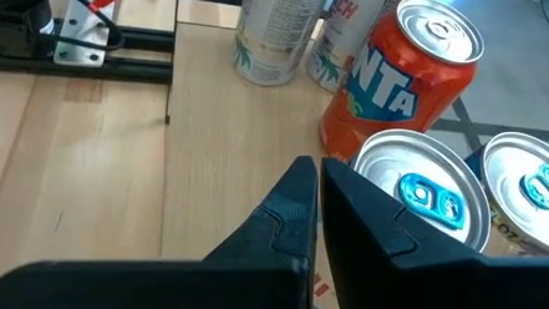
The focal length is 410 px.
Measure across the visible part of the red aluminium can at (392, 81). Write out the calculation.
Actual size ≈ 5.8 cm
Endpoints: (356, 60), (441, 111)
Size in the image = √((441 - 356)² + (111 - 60)²) = 99 px
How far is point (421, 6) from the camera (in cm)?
23.7
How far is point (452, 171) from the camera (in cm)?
14.7
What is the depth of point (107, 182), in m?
0.394
